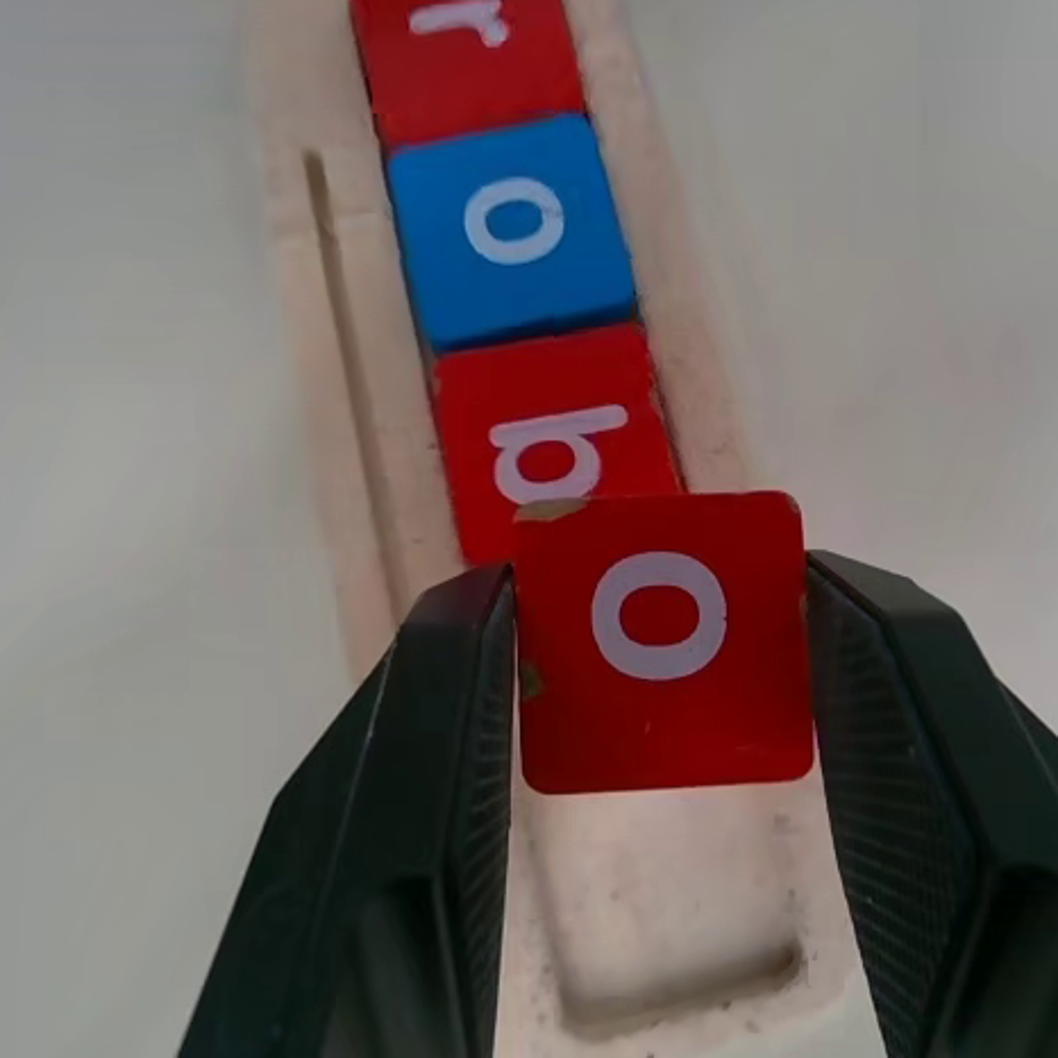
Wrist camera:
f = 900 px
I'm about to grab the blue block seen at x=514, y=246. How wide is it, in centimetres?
2.9 centimetres
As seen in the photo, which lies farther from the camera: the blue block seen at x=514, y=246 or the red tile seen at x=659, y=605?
the blue block
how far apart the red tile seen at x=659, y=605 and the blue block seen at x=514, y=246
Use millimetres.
56 millimetres
